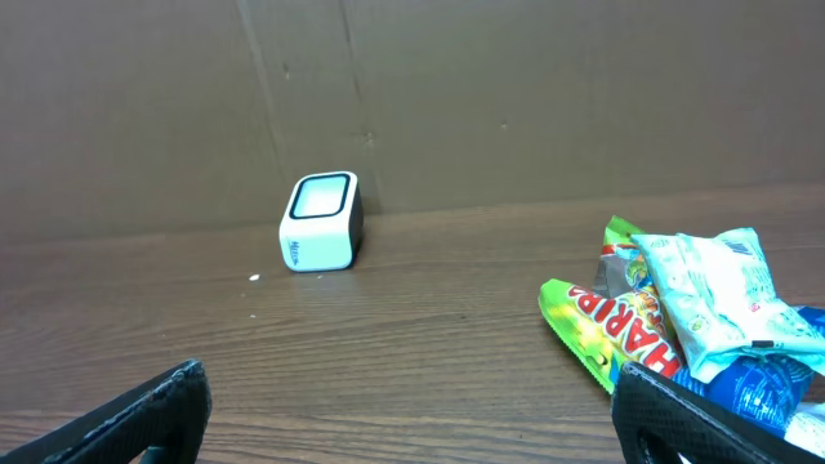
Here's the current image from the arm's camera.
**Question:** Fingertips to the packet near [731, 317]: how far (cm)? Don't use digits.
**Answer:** twenty-four centimetres

